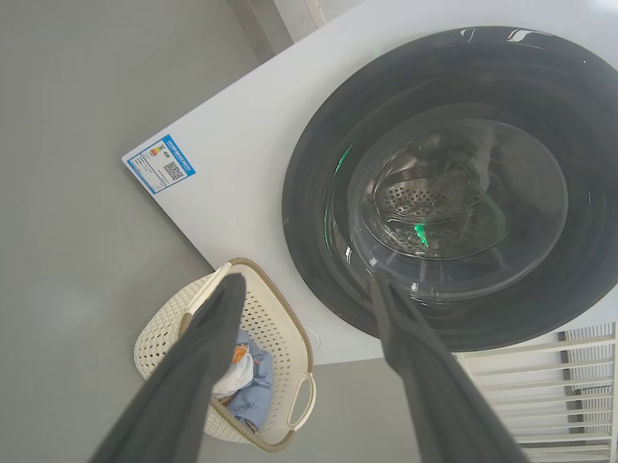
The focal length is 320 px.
is the surface at [552, 383] more distant from the lens than the surface at [447, 93]
Answer:
yes
Is the surface at [412, 123] less than 0.61 meters from the camera?
Answer:
yes
I'd like the distance from the camera to the surface at [539, 217]. I need it in metres.
Answer:
0.433 meters
So how far away from us is the surface at [232, 102] in this picture, in metres?
Answer:
0.418 meters
Roughly how far is the surface at [232, 102] from the surface at [552, 383] in the actual scene, in metres?
Answer:
2.218 meters
Estimate how far from the lens the surface at [148, 324] is. I need it in metres.
Answer:
0.487 meters
